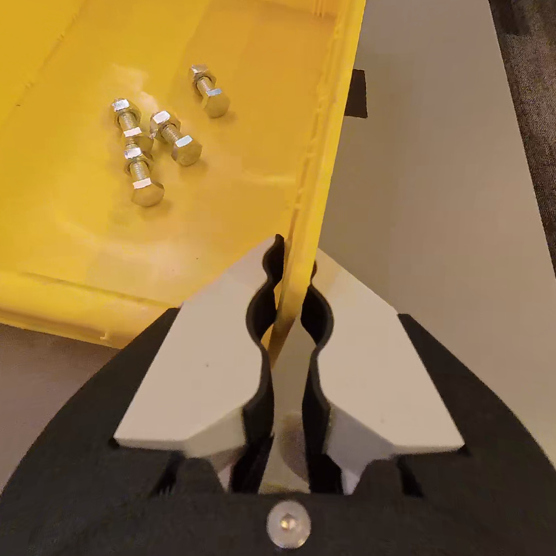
If I drew a straight line from the nut at 199,73 to the yellow bin at 0,111, how long would it be? Use a full sentence. -> A string stretched from the nut at 199,73 to the yellow bin at 0,111 would measure 12.0 centimetres.
Looking at this photo, what's the depth of the nut at 199,73? Use a full sentence. -> The estimated depth of the nut at 199,73 from the camera is 23.2 centimetres.
Which one is less deep in the scene, pixel 545,92 or the yellow bin at 0,111? Use a full sentence. -> Between pixel 545,92 and the yellow bin at 0,111, the one more in the foreground is the yellow bin at 0,111.
Work out which of pixel 316,463 and pixel 551,131 is closer to the camera. Use a full sentence. -> Of pixel 316,463 and pixel 551,131, the shallower in depth is pixel 316,463.
Depth estimate for pixel 3,365, please. Use a full sentence. -> The range from the camera to pixel 3,365 is 17.9 centimetres.
How far off is pixel 156,354 from whoever took this picture? Use a full sentence. -> From where the picture was taken, pixel 156,354 is about 8.2 centimetres away.
What's the 3D distance pixel 443,142 to pixel 551,131? Use a full sentence. -> The distance from pixel 443,142 to pixel 551,131 is 143.5 centimetres.
